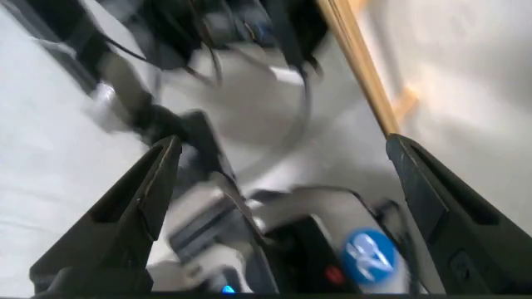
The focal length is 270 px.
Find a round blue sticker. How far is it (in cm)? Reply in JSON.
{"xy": [368, 254], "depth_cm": 47.3}
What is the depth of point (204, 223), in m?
0.41
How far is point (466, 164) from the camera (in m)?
0.49
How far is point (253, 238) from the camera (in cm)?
38.5
